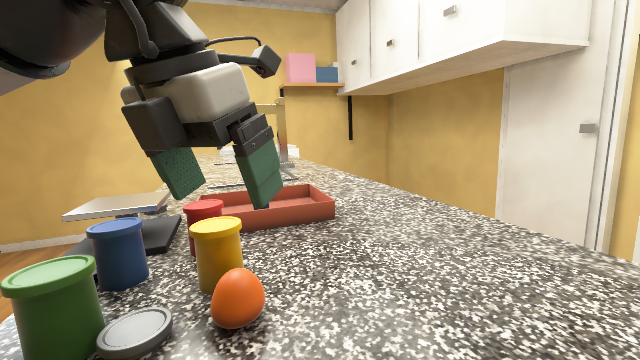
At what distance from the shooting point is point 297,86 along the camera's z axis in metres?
3.489

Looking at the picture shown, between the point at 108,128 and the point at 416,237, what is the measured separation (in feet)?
12.162

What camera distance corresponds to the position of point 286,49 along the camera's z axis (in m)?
3.621

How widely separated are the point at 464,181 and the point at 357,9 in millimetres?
2216

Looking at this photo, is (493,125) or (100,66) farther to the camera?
(100,66)

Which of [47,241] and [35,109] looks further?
[47,241]

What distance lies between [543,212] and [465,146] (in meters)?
0.995

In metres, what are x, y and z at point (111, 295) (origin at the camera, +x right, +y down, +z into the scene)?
(-0.273, 0.151, 0.369)

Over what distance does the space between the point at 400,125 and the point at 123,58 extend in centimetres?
405.0

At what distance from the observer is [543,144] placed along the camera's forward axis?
2.134 meters

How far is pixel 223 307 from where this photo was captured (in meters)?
0.277

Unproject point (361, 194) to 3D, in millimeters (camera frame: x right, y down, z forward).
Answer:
(125, 44, 852)

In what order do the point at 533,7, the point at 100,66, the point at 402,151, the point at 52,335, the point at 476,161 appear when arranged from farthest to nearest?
the point at 402,151 > the point at 100,66 > the point at 476,161 > the point at 533,7 > the point at 52,335

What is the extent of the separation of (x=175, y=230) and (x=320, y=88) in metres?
3.451

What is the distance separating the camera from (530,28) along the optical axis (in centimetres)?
164.8

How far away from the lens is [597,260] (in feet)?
1.302

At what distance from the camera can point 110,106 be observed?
10.210 feet

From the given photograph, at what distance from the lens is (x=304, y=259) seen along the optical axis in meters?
0.444

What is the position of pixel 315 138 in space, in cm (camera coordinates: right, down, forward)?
(-6.3, -57.8, 392.8)

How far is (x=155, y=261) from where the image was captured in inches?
18.24

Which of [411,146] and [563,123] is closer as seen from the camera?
[563,123]

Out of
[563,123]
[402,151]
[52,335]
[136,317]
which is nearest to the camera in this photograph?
[52,335]

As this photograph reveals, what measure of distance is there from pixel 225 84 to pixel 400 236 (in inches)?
16.27
